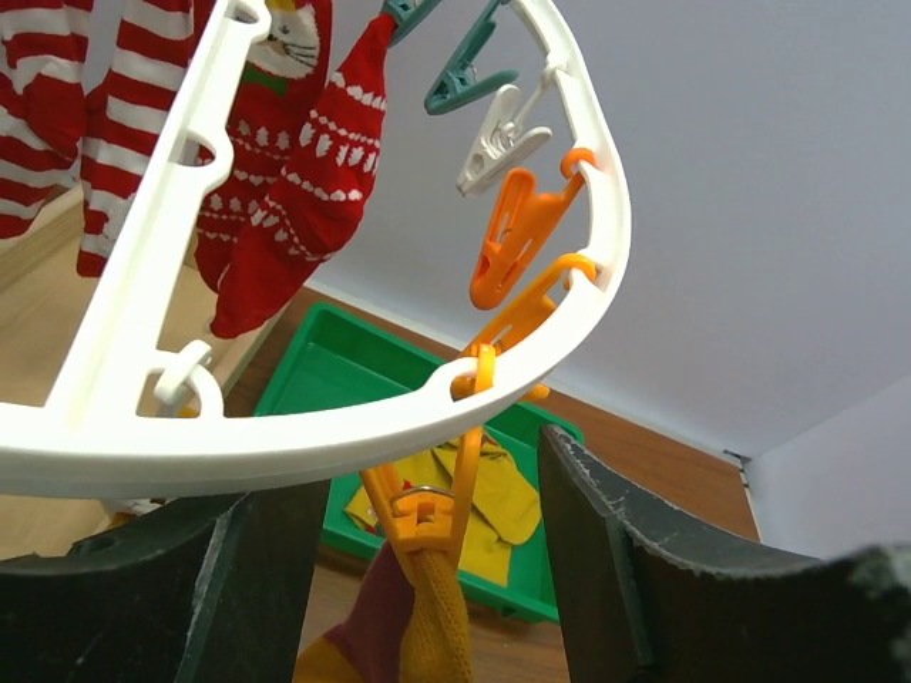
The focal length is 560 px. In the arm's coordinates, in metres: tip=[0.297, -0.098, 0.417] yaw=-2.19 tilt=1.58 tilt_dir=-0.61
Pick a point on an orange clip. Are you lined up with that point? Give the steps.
Orange clip: pixel (420, 520)
Spot straight below the gripper: (434, 437)
Offset right in the image ≈ 0.004 m
Offset up in the image ≈ -0.017 m
Image right, in the arm's axes = (cos(yaw), sin(yaw)) = (cos(-2.19), sin(-2.19)) = (-0.580, -0.814)
Image up, in the arm's axes = (-sin(yaw), cos(yaw)) = (0.814, -0.580)
Move = offset right × image right + offset up × image up = 0.004 × (-0.580, -0.814) + (-0.017) × (0.814, -0.580) = (-0.016, 0.007) m
Target = tip + move = (0.297, -0.098) + (-0.016, 0.007) = (0.281, -0.091) m
Length of the move = √((-0.016)² + 0.007²) = 0.017 m
Lined up (within 0.02 m)? 0.017 < 0.02, so yes
